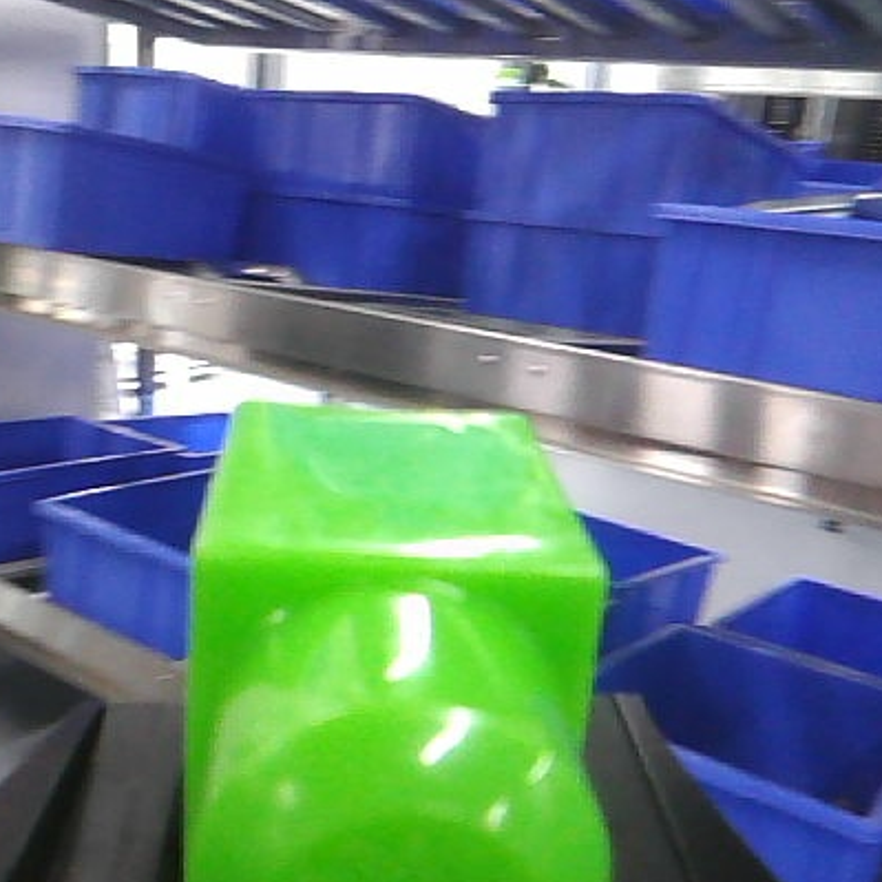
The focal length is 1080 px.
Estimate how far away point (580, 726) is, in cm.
8.7
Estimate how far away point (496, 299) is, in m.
1.712
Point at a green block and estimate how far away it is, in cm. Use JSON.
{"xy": [387, 620], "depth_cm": 8.4}
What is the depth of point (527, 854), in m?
0.076
